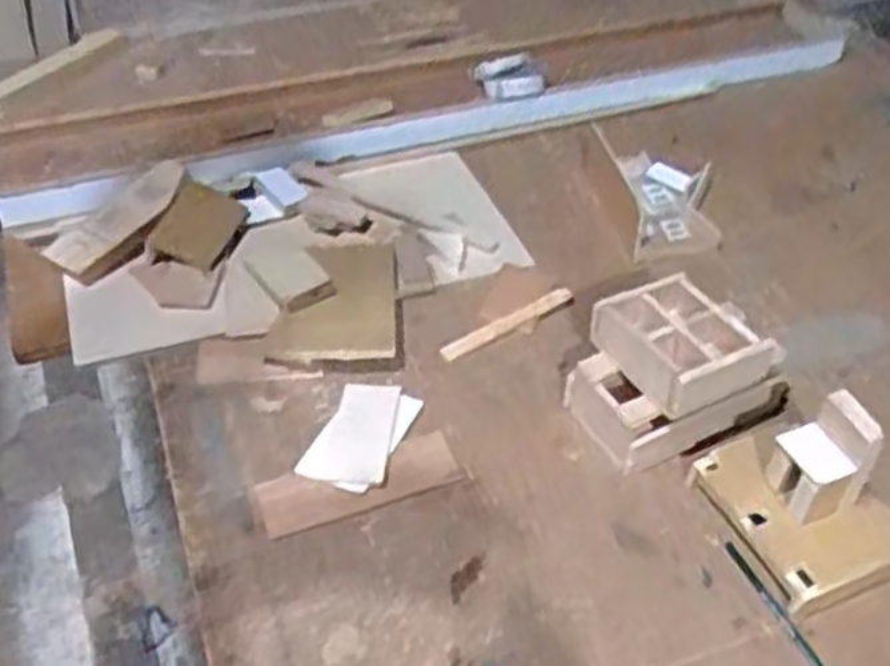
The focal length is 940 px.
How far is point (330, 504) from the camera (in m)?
0.836
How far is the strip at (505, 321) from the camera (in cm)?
98.0
